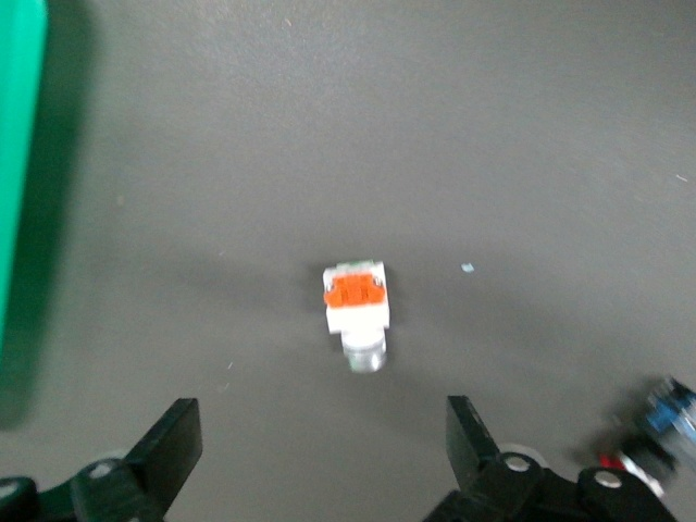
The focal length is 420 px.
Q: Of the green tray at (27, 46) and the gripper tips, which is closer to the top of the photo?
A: the green tray at (27, 46)
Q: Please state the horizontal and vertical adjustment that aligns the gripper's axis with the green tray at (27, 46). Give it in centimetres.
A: 15.8 centimetres left, 17.1 centimetres up
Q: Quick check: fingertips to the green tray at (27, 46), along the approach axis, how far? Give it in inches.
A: 2.7 inches
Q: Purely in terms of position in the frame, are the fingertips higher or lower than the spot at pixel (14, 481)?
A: higher
